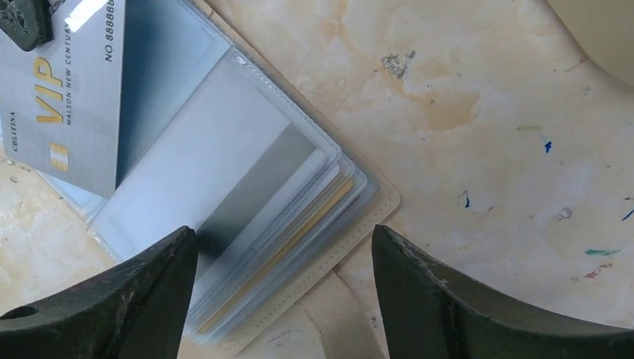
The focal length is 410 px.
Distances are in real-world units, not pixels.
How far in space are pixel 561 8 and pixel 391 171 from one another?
0.08 metres

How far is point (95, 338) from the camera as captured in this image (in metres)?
0.07

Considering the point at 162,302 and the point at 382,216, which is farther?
the point at 382,216

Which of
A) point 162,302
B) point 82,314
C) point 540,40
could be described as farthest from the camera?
point 540,40

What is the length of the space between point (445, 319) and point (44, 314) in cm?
7.4

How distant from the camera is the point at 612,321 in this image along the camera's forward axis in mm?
158

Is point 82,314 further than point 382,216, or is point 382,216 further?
point 382,216

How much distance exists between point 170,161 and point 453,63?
0.11 m

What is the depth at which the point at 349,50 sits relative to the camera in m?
0.15

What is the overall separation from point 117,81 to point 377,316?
0.13 metres

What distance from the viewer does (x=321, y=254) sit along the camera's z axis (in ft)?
0.53

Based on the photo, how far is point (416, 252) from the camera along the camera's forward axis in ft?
0.39

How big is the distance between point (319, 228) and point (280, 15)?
3.20 inches

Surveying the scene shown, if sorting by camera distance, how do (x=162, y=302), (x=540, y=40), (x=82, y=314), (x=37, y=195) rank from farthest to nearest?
(x=37, y=195)
(x=540, y=40)
(x=162, y=302)
(x=82, y=314)

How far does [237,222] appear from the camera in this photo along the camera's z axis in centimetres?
14.3

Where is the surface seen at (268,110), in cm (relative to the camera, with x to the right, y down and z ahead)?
(-1.7, -2.4, 14.0)

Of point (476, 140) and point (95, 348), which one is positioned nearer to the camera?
point (95, 348)

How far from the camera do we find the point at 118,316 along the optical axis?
0.08 m

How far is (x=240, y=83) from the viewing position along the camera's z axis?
0.14m

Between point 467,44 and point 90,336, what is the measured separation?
0.14 meters

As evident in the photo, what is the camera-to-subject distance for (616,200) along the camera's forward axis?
0.15m

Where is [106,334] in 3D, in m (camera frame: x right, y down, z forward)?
(-0.039, 0.029, 0.073)

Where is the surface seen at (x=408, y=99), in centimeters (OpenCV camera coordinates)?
(3.4, -3.0, 15.3)
